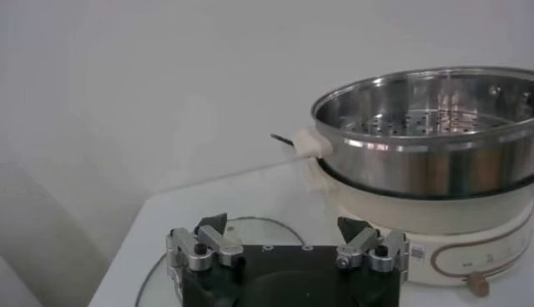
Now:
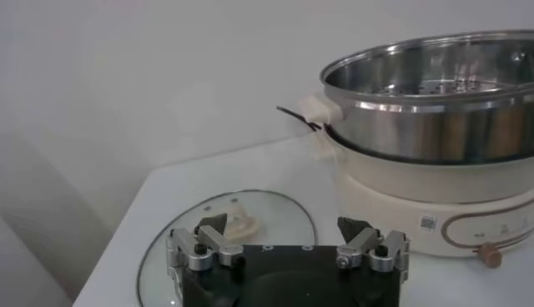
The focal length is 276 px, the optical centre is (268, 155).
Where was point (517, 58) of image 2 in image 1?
[494, 92]
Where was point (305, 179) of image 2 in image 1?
[299, 205]
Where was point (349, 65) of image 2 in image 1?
[338, 97]
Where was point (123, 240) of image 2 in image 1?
[118, 271]
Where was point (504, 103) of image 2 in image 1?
[482, 144]
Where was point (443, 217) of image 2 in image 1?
[432, 247]
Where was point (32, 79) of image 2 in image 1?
[29, 110]
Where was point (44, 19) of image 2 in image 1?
[44, 53]
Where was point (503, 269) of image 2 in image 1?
[492, 297]
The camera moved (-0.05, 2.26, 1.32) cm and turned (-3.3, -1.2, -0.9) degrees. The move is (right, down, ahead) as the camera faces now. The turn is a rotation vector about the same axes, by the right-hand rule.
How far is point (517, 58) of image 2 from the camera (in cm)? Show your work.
Same point in image 1: (494, 92)
Lens distortion: small
Without the rotation = (494, 92) rotated by (3.3, 1.2, 0.9) degrees = (508, 77)
Shift in y = 77 − 58 = 19 px
Pixels from centre = 77 − 155 = -78 px
Depth = (focal length × move down − pixels from centre × move ahead) ÷ shift = (276 × 2.26 − (-78) × 1.32) ÷ 19 = (623.76 − (-102.96)) ÷ 19 = 726.72 ÷ 19 = 38.2 cm
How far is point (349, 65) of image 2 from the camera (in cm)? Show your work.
Same point in image 1: (338, 97)
Lens distortion: small
Without the rotation = (338, 97) rotated by (3.3, 1.2, 0.9) degrees = (346, 81)
Shift in y = 81 − 65 = 16 px
Pixels from centre = 81 − 155 = -74 px
Depth = (focal length × move down − pixels from centre × move ahead) ÷ shift = (276 × 2.26 − (-74) × 1.32) ÷ 16 = (623.76 − (-97.68)) ÷ 16 = 721.44 ÷ 16 = 45.1 cm
